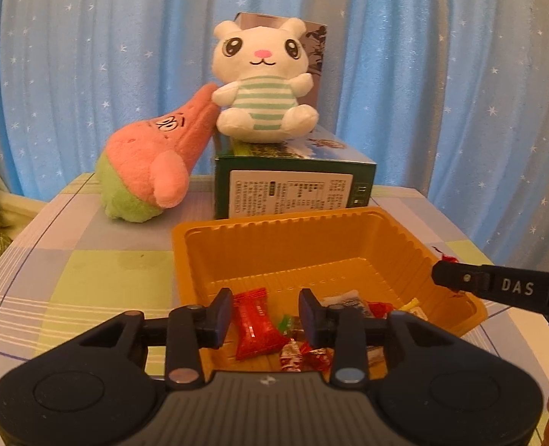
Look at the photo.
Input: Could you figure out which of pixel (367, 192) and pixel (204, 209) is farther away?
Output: pixel (204, 209)
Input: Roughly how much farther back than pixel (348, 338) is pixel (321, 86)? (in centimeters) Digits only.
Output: 45
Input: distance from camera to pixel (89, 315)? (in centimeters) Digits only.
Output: 24
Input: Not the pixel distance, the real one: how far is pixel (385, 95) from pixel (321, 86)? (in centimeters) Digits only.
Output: 21
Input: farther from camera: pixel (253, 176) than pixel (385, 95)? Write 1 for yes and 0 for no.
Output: 0
